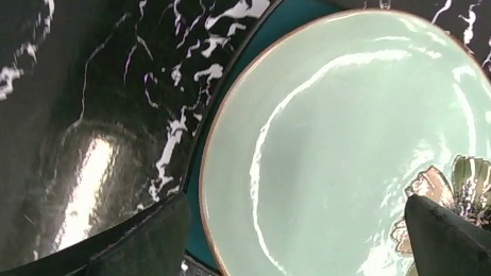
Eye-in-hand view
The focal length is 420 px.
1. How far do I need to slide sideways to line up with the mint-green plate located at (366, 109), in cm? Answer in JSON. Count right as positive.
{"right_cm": 3.7}
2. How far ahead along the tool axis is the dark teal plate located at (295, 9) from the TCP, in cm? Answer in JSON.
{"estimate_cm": 14.0}
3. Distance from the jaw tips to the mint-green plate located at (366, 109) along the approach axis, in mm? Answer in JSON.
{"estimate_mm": 95}
